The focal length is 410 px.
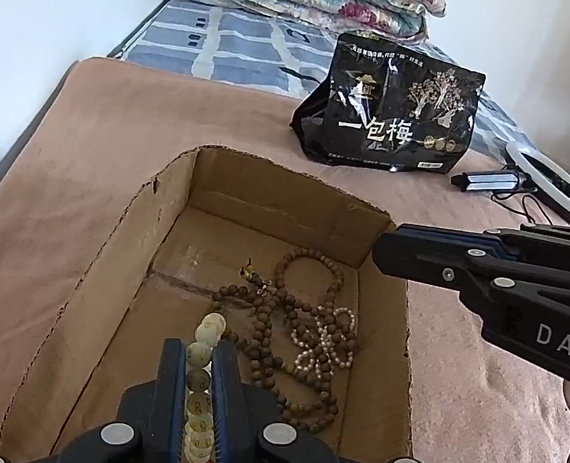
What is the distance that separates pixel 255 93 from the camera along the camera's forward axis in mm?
539

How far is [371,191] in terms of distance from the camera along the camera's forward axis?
0.457m

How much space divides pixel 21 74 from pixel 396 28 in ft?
3.474

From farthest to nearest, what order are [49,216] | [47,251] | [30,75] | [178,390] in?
[30,75], [49,216], [47,251], [178,390]

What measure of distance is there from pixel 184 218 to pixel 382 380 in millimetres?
191

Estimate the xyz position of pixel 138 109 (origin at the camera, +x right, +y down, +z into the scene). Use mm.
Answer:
(-163, -142, 439)

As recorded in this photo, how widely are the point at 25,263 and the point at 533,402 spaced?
0.436m

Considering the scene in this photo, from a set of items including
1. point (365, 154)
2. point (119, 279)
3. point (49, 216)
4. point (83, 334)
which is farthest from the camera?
point (365, 154)

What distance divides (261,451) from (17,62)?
1.328 ft

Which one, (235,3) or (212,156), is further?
(235,3)

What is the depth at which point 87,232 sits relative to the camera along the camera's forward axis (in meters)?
0.289

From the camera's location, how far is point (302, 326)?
274 millimetres

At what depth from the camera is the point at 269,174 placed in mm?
311

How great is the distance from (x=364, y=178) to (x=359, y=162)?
0.078 feet

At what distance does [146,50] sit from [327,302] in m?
0.559

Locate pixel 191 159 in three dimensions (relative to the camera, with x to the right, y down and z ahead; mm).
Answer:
(-68, -54, 299)

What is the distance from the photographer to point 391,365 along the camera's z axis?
0.228 m

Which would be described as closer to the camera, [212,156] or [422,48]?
[212,156]

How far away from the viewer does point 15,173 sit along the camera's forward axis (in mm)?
306

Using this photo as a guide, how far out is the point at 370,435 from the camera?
20.9 cm

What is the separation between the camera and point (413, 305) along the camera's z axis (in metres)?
0.344

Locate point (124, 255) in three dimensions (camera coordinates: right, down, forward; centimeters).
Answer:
(-9.4, 1.4, 22.9)

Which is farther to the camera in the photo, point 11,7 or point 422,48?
point 422,48
